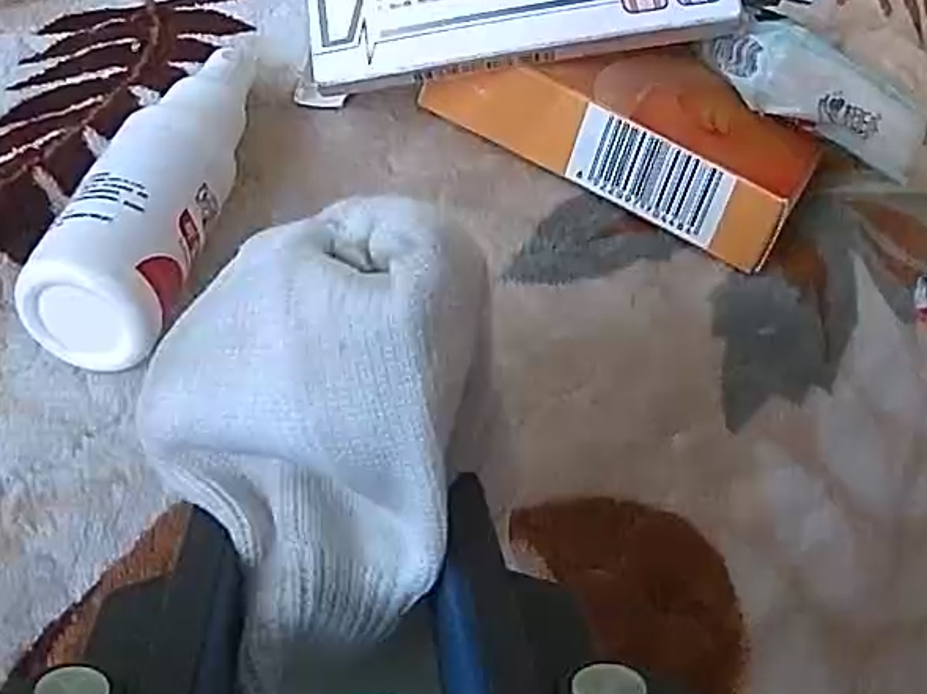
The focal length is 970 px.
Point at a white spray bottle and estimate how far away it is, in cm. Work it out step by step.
Pixel: (137, 216)
Opposite edges: (96, 159), (210, 229)
Size in the image = sqrt((210 - 96)^2 + (229 - 159)^2) = 134 px
Actual size ≈ 2.8 cm
Distance = focal length * actual size / size in the image = 970 * 2.8 / 134 = 20.3 cm
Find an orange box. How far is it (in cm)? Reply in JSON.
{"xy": [641, 161], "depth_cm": 23.0}
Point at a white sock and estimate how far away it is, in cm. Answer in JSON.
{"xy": [326, 373], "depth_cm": 9.8}
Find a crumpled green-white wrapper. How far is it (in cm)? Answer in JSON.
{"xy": [822, 90], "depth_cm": 21.0}
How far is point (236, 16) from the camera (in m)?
0.282
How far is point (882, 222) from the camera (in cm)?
24.6
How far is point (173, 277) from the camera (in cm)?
18.9
